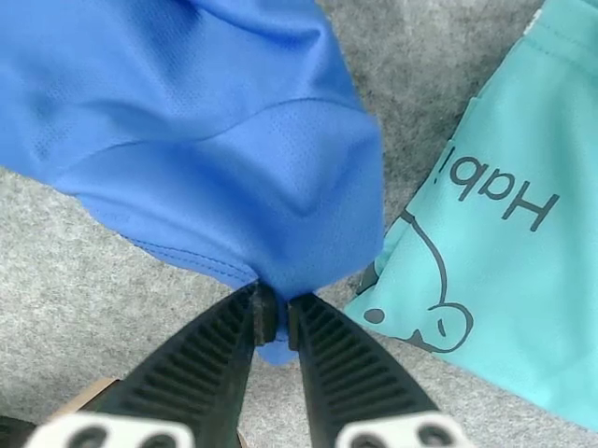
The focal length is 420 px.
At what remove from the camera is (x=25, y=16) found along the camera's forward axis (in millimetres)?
170

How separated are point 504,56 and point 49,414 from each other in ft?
1.051

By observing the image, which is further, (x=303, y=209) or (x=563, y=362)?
(x=563, y=362)

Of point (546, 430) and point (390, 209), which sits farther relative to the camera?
point (546, 430)

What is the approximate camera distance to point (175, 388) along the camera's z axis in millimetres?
86

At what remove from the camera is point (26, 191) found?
210mm

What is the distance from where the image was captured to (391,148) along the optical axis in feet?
0.666

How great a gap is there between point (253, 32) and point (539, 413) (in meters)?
0.276

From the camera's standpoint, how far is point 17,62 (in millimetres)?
176

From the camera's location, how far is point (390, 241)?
0.676ft

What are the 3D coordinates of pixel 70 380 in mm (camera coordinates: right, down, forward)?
(-133, 95, 252)

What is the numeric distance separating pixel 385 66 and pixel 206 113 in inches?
3.26

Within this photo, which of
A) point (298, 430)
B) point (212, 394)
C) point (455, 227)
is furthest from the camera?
point (298, 430)

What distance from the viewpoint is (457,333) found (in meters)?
0.208

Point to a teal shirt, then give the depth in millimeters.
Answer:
(505,233), 187 millimeters

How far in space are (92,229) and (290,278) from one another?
0.417 feet

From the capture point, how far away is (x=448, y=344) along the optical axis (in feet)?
0.690

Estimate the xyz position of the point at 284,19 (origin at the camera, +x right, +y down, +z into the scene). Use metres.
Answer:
(-0.004, -0.071, 0.149)

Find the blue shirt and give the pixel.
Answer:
[214, 139]
